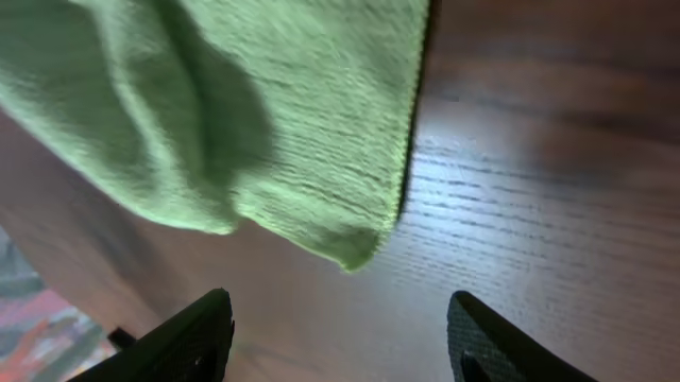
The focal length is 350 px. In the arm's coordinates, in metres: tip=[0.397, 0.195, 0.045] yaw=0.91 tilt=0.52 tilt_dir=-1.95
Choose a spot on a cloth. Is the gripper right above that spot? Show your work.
Cloth: at (223, 106)
Spot straight below the gripper: (404, 214)
Offset right in the picture: about -0.087 m
Offset up in the picture: about 0.030 m
Picture right, in the arm's axes = (cos(yaw), sin(yaw)) = (cos(0.91), sin(0.91)) = (0.614, 0.790)
Picture up, in the arm's axes = (-sin(yaw), cos(yaw)) = (-0.790, 0.614)
Move = offset right * picture right + offset up * picture up = -0.087 * (0.614, 0.790) + 0.030 * (-0.790, 0.614) = (-0.077, -0.050) m
Goal = tip + move = (0.397, 0.195) + (-0.077, -0.050) = (0.320, 0.145) m
Length of the move = sqrt((-0.077)^2 + (-0.050)^2) = 0.092 m
Lined up (within 0.02 m)? 0.092 >= 0.02, so no
